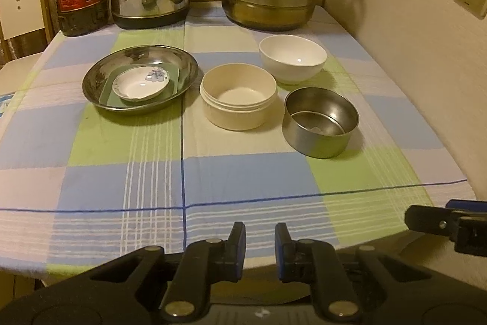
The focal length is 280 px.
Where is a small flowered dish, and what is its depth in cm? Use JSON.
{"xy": [142, 83], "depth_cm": 47.2}
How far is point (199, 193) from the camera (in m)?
0.343
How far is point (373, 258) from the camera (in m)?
0.085
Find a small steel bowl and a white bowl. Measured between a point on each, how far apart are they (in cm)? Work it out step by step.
Small steel bowl: pixel (320, 123), depth ≈ 44.7 cm
White bowl: pixel (238, 95), depth ≈ 47.5 cm
Difference across the image ≈ 14.5 cm
Depth difference = 47.5 − 44.7 = 2.8 cm
Distance = √(difference across the image² + depth difference²) = √(14.5² + 2.8²) = 14.8 cm
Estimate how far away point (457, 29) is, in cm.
38.1
